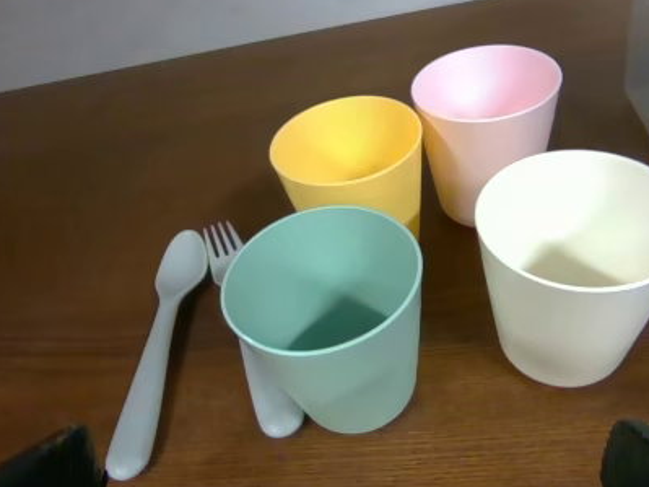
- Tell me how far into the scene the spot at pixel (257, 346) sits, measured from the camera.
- 0.186 m.
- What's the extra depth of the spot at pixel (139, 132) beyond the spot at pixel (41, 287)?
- 0.130 m.
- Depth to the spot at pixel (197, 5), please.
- 0.576 m.
